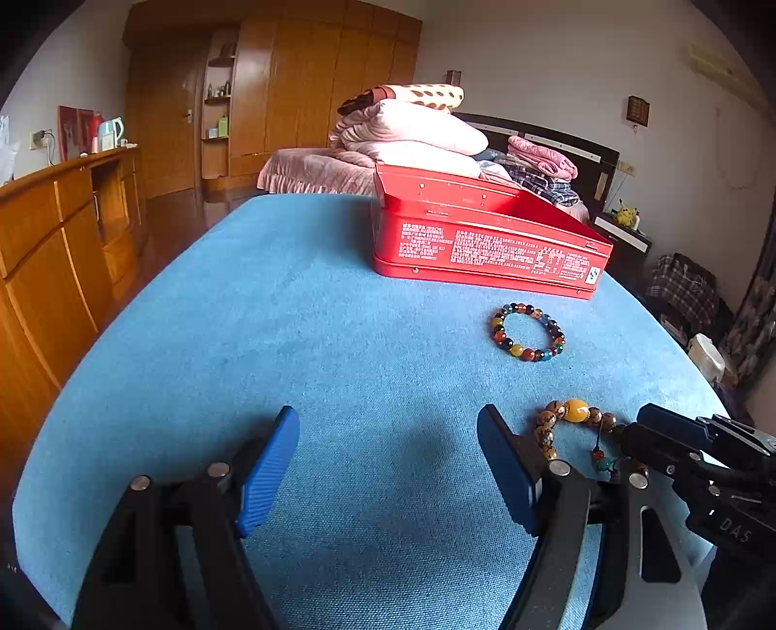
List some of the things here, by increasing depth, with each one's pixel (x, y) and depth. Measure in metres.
- colorful beaded bracelet: [573, 410], 0.136 m
- colorful beaded bracelet: [499, 334], 0.191 m
- red metal box: [429, 225], 0.220 m
- pink folded blanket: [386, 120], 0.936 m
- pink folded blanket: [412, 154], 1.080 m
- pink folded blanket: [549, 161], 1.397 m
- black nightstand: [631, 248], 1.492 m
- yellow plush toy: [626, 216], 1.499 m

